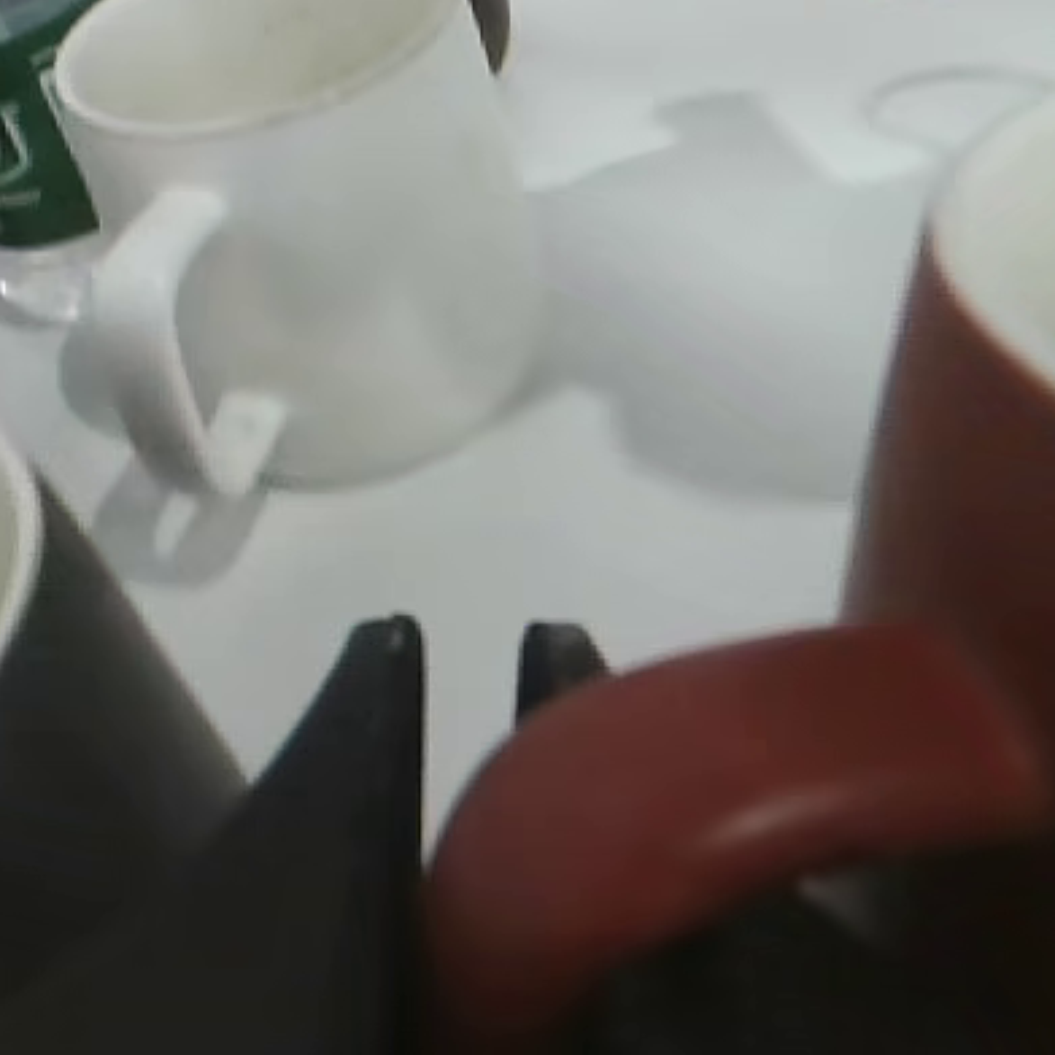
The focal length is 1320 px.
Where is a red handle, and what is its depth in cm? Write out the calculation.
Location: (710, 778)
Edges: (428, 920), (988, 684)
Size in pixels = sqrt((988 - 428)^2 + (920 - 684)^2) = 608 px
True size ≈ 3.3 cm
Depth = focal length * true size / size in pixels = 1320 * 3.3 / 608 = 7.2 cm
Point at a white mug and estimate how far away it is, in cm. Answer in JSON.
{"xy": [319, 279], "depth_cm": 24.5}
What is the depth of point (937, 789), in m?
0.068
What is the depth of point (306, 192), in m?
0.236
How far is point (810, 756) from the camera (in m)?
0.068
